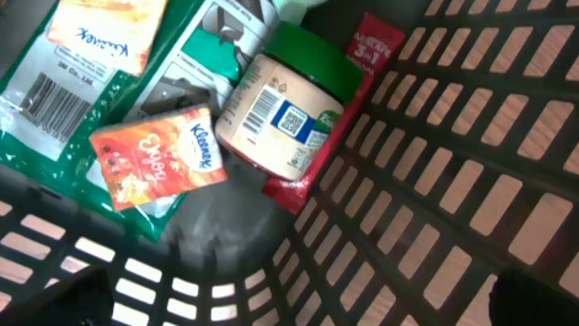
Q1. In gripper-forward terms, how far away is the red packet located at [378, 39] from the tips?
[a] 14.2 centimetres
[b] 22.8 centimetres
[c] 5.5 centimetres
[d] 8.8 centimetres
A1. [b] 22.8 centimetres

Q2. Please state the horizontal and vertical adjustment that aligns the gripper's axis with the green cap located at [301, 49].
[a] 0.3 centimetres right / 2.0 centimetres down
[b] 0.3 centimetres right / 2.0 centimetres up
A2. [b] 0.3 centimetres right / 2.0 centimetres up

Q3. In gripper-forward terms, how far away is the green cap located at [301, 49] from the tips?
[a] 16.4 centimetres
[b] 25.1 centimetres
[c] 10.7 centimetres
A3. [a] 16.4 centimetres

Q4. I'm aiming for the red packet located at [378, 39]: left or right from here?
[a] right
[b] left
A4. [a] right

